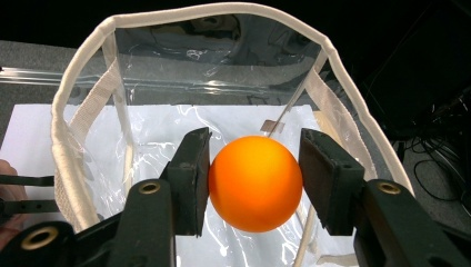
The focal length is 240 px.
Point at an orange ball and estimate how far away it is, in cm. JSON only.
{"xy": [256, 177], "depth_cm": 8.5}
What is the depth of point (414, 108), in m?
1.294
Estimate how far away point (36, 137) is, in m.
0.325
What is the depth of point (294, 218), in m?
0.356
